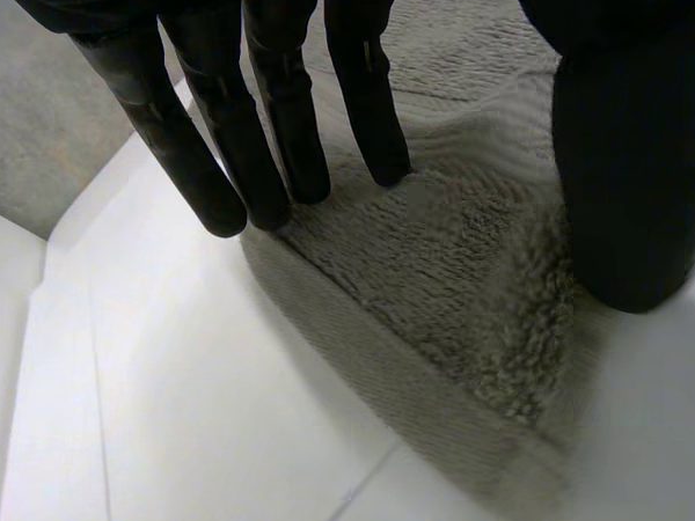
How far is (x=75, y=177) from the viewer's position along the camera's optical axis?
549 millimetres

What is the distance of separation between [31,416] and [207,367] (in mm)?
160

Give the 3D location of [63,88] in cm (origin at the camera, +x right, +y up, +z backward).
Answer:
(-31.8, 19.3, -50.9)

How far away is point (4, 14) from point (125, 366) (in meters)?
0.450

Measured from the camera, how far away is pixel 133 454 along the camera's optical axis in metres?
0.180

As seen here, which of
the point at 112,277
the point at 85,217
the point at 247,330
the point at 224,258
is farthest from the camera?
the point at 85,217

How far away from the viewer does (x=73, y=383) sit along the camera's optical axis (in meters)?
0.250

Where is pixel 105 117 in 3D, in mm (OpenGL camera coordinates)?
(-287, 170, -540)

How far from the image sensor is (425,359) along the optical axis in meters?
0.120

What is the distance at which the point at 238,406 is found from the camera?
15.6cm

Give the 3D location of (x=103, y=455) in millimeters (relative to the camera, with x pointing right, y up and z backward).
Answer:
(-104, -84, -194)

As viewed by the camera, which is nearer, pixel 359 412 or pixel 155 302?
pixel 359 412

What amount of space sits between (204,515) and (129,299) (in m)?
0.162

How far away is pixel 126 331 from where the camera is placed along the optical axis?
244 mm

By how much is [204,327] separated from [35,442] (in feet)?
0.433

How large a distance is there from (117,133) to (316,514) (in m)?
0.558

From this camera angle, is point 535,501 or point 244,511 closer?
point 535,501

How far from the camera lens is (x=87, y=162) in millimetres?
549

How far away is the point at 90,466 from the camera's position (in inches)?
7.71

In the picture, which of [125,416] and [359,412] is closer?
[359,412]

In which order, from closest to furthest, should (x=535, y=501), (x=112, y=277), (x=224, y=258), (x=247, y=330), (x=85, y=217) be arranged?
1. (x=535, y=501)
2. (x=247, y=330)
3. (x=224, y=258)
4. (x=112, y=277)
5. (x=85, y=217)

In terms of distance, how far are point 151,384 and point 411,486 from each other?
0.454 ft

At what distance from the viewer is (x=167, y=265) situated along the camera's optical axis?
25.8cm
